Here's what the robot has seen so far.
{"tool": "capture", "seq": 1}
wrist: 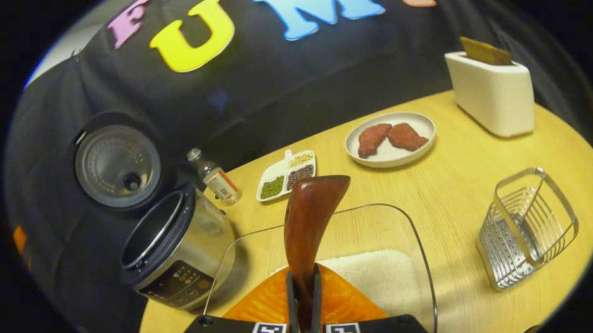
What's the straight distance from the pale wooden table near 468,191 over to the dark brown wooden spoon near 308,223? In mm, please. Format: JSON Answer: {"answer_mm": 291}
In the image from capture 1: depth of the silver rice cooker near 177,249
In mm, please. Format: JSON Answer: {"answer_mm": 210}
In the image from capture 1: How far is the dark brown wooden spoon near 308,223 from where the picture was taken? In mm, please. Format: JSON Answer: {"answer_mm": 98}
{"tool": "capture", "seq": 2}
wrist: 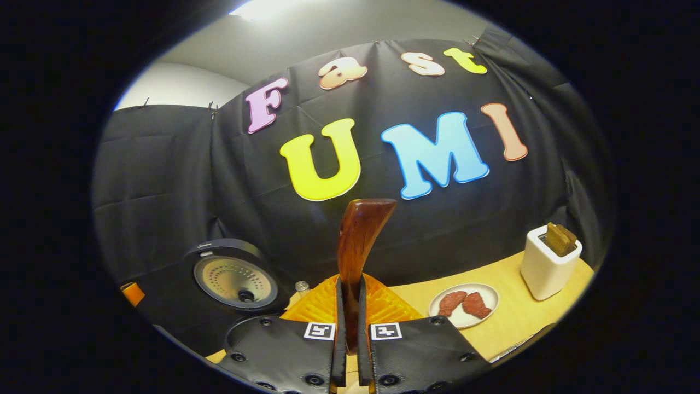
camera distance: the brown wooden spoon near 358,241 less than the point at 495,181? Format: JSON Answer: {"answer": true}
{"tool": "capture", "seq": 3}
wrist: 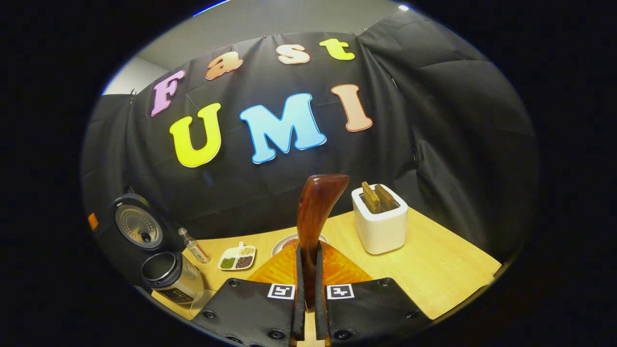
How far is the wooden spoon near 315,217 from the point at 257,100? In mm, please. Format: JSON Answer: {"answer_mm": 769}
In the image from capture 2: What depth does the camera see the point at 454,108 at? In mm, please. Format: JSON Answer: {"answer_mm": 554}
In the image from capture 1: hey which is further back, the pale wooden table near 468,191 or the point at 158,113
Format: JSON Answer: {"answer": "point at 158,113"}
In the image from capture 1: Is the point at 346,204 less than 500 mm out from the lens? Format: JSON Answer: {"answer": true}
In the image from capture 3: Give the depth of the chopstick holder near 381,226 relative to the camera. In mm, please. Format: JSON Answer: {"answer_mm": 315}
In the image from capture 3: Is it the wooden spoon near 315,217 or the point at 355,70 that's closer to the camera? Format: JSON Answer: {"answer": "wooden spoon near 315,217"}
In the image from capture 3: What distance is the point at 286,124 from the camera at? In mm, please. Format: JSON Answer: {"answer_mm": 699}
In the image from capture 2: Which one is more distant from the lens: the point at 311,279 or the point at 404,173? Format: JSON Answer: {"answer": "point at 311,279"}
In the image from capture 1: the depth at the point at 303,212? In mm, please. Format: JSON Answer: {"answer_mm": 97}
